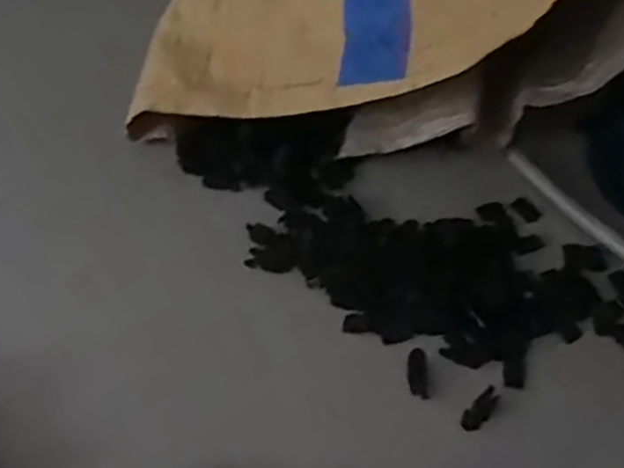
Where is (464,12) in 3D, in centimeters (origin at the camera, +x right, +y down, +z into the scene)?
(9.4, -13.7, 43.1)

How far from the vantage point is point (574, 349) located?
0.440 meters

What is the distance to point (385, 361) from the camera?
0.436 metres

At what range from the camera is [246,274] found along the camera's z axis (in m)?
0.482

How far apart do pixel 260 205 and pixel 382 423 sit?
0.186 meters

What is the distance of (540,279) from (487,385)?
0.088 metres

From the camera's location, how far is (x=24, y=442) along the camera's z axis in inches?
16.21

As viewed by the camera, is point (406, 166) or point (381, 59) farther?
point (406, 166)

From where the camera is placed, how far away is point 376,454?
402 millimetres

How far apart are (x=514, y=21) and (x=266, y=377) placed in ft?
0.848

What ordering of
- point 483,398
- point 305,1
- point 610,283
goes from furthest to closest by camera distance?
point 305,1, point 610,283, point 483,398

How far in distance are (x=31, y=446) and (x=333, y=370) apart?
17.9cm

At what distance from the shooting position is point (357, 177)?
1.754 feet

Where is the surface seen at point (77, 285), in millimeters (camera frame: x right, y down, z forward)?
(-157, 34, 478)

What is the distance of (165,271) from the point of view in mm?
484

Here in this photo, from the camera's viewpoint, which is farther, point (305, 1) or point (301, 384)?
point (305, 1)

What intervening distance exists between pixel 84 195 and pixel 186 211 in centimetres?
7.7

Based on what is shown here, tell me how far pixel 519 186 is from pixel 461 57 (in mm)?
134

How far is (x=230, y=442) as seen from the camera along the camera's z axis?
41.0 centimetres

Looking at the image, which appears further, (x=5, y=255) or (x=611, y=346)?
(x=5, y=255)

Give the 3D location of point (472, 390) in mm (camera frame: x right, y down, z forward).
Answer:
(98, 96, 425)

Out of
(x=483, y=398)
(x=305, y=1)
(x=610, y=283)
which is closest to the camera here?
(x=483, y=398)

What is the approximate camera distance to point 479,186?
526 millimetres
